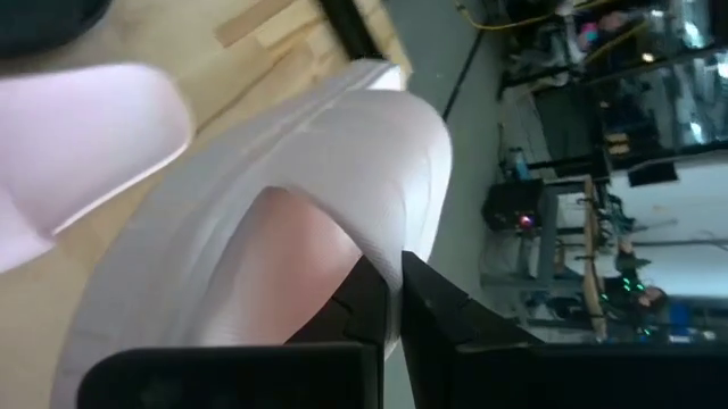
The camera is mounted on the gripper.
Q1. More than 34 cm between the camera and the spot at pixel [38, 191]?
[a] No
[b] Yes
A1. [a]

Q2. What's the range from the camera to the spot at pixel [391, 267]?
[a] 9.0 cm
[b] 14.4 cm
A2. [a]

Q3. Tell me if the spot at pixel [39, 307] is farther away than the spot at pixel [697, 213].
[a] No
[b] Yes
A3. [a]

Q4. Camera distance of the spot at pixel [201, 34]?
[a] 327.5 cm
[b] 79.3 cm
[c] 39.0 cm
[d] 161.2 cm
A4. [c]

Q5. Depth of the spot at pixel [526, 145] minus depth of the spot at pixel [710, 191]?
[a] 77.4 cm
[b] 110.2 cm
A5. [b]

